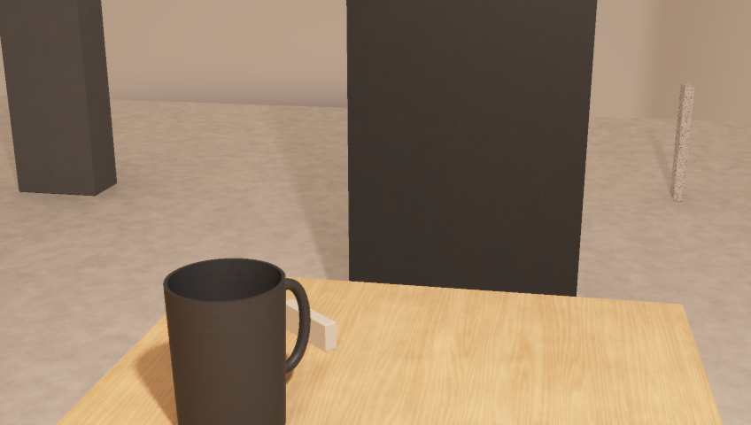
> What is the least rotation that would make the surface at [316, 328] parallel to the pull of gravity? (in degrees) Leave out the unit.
1
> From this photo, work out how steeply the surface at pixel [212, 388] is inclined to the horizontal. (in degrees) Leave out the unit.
88
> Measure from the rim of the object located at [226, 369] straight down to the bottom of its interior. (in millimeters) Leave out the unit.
125
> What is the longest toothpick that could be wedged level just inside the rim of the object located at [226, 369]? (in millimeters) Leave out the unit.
88
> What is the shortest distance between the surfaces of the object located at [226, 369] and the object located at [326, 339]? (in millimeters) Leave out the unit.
75
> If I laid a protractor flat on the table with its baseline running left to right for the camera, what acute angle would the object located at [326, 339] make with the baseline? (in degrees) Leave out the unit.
51
